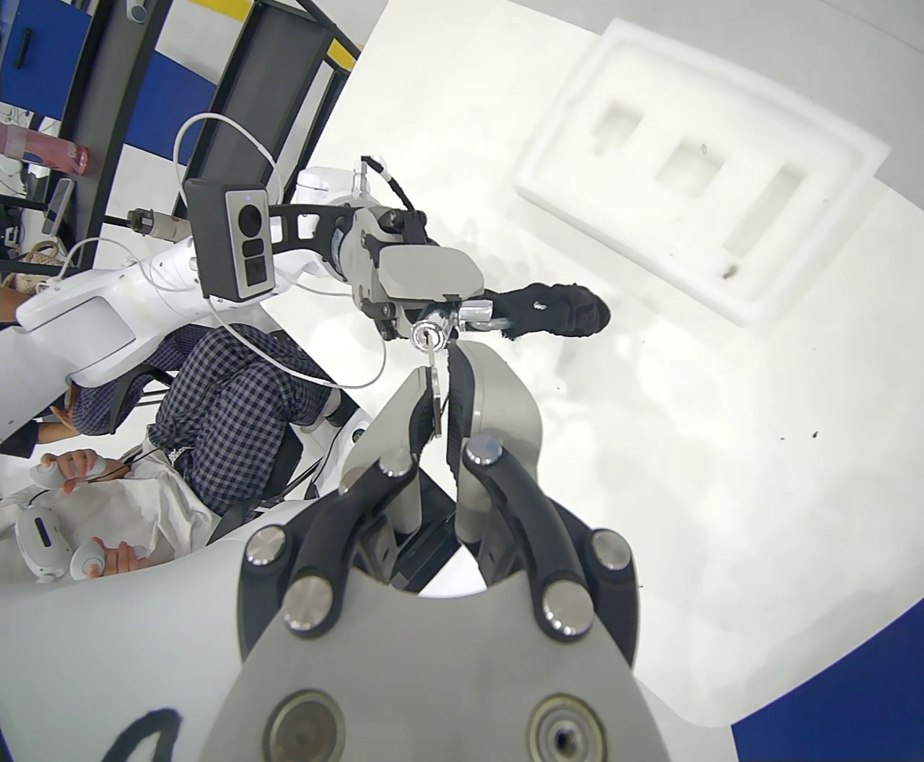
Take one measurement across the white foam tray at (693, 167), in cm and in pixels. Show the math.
True size ≈ 21.6 cm
Edge pixels: (638, 264), (752, 72)
Size in pixels = √((752 − 638)² + (264 − 72)²) = 223 px
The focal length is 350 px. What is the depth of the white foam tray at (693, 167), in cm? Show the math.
Depth = focal length × true size / size in pixels = 350 × 21.6 / 223 = 33.9 cm
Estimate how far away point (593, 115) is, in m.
0.37
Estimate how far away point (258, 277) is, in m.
0.22
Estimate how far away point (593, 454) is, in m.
0.43
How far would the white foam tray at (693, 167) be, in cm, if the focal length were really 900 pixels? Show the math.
Depth = focal length × true size / size in pixels = 900 × 21.6 / 223 = 87.2 cm
